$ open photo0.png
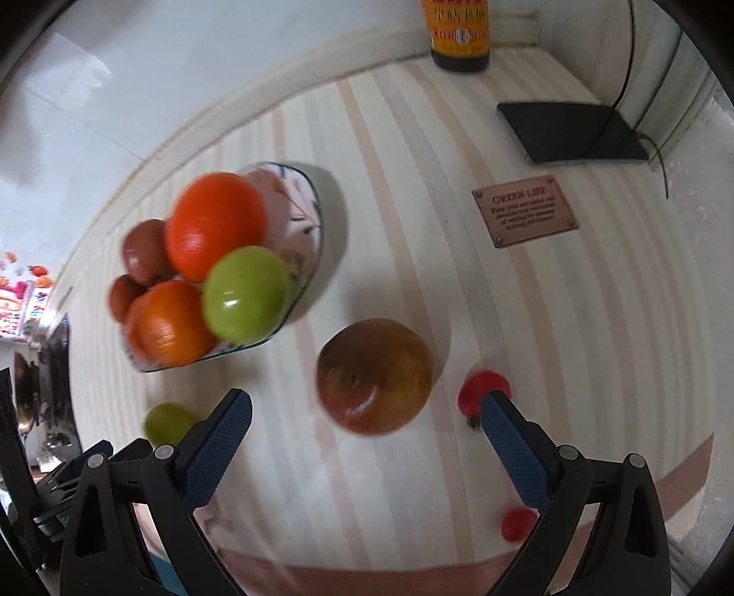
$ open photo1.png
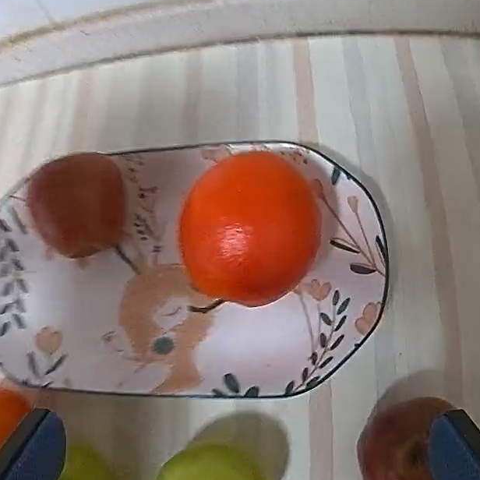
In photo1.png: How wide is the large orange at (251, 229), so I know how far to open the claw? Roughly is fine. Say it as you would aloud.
Seven centimetres.

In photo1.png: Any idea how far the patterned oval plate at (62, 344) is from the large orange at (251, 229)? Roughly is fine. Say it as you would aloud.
Sixteen centimetres.

